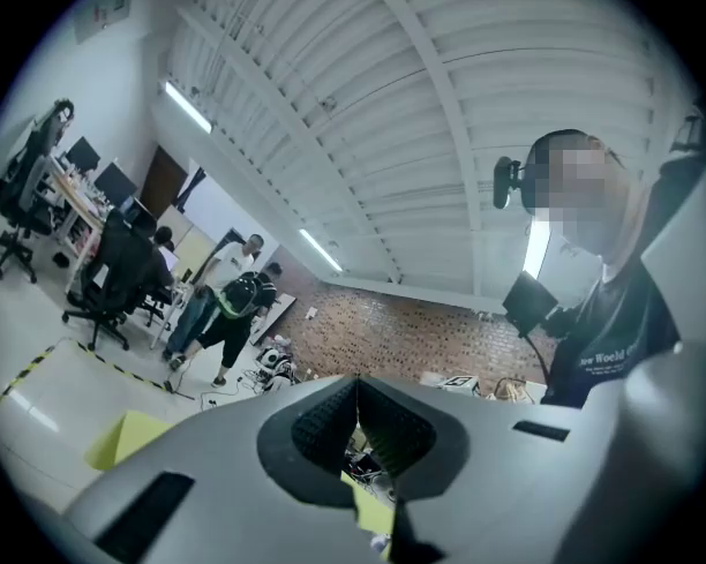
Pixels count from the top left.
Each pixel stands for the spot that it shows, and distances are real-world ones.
- the spot at pixel (380, 265) ↔ the spot at pixel (464, 217) distance: 2.0 metres
- distance camera to the spot at pixel (213, 352): 2.3 metres
- larger camera distance the spot at pixel (261, 375) or the spot at pixel (464, 217): the spot at pixel (261, 375)
- farther from lens, the spot at pixel (377, 247) or the spot at pixel (443, 205): the spot at pixel (377, 247)
- the spot at pixel (252, 175) distance from lens: 2.7 metres
- the spot at pixel (380, 265) range from camera: 3.6 metres
